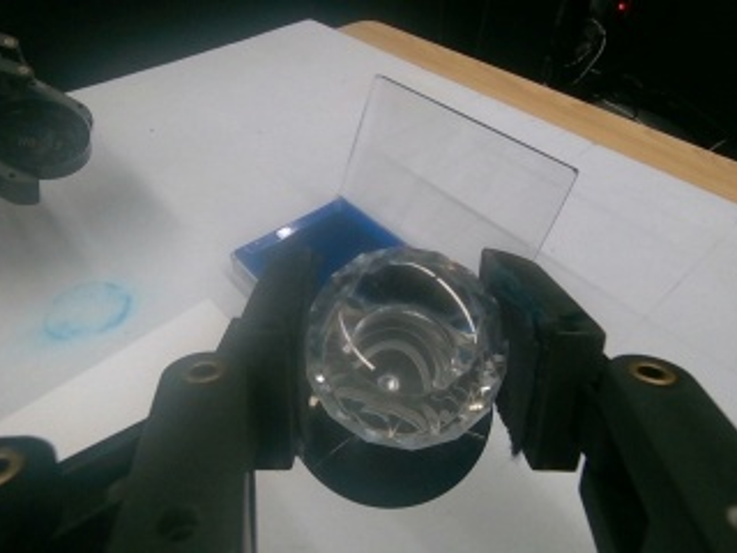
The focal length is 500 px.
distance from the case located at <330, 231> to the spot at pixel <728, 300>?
approximately 0.240 m
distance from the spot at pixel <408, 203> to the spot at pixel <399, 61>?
approximately 0.292 m
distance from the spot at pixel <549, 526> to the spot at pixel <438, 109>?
approximately 0.212 m
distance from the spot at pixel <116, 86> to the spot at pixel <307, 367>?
approximately 0.508 m
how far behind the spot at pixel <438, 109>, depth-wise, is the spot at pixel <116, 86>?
approximately 0.208 m
